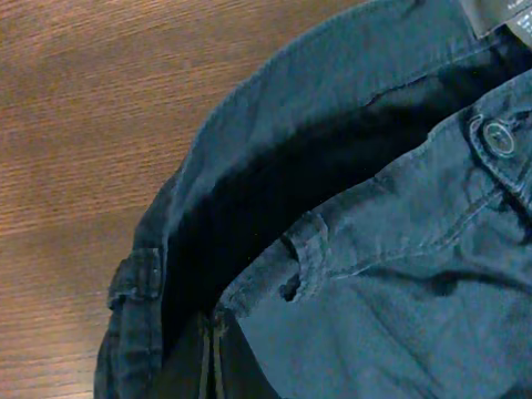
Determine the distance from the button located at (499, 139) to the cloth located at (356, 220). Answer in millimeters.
78
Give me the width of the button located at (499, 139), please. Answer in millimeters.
12
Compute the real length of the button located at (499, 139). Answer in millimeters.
18
